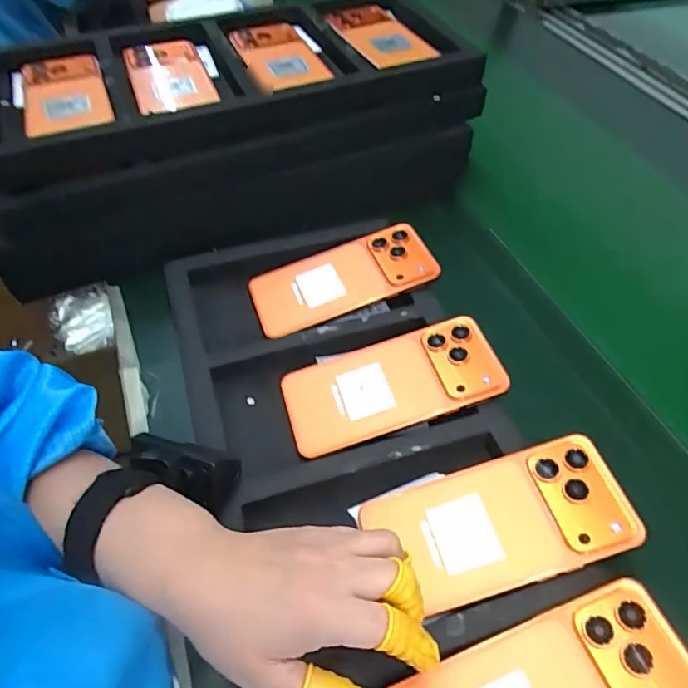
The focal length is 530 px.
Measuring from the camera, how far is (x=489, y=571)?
1.043 ft

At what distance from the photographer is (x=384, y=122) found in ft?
1.716

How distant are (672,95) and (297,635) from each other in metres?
0.921

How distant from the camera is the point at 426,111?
0.551 meters

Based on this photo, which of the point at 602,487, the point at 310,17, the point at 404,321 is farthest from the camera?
the point at 310,17

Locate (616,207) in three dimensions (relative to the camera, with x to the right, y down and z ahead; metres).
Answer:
(0.473, -0.237, 0.918)

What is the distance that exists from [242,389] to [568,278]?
77.6cm

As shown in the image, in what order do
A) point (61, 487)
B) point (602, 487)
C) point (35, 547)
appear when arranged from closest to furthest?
point (35, 547) → point (61, 487) → point (602, 487)

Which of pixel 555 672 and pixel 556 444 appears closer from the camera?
pixel 555 672

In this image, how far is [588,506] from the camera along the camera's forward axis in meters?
0.328

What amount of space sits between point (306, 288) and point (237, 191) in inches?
4.81

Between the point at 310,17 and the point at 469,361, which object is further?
the point at 310,17

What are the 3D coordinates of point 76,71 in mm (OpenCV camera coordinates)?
(-267, -272, 528)

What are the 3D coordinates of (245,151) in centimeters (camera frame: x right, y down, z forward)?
(-9.2, -17.9, 49.1)

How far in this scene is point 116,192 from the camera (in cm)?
47.1

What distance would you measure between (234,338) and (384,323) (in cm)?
12.7

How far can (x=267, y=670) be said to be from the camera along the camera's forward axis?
0.774 feet

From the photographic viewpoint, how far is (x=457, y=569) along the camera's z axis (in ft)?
1.055

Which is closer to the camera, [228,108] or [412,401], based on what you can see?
[412,401]

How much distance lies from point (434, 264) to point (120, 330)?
28.8 cm

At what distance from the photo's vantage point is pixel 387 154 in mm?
538

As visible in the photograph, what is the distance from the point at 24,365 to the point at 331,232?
0.289 m

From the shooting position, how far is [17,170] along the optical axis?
437 millimetres
